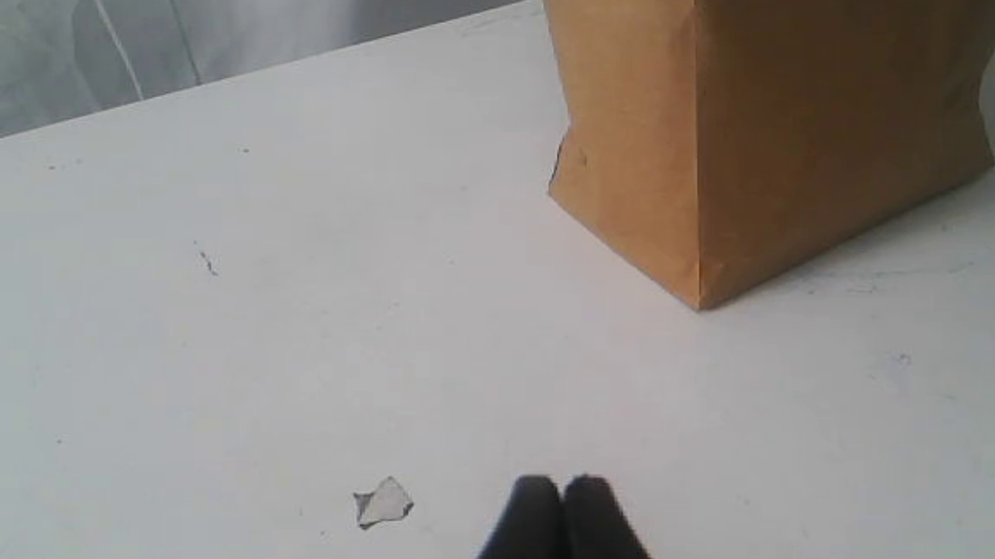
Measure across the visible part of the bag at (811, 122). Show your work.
True span ≈ 22.1 cm
Edge pixels: (570, 122), (983, 122)
Span in pixels = 983 − 570 = 413 px
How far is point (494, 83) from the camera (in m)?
0.645
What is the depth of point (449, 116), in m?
0.602
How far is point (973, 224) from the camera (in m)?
0.445
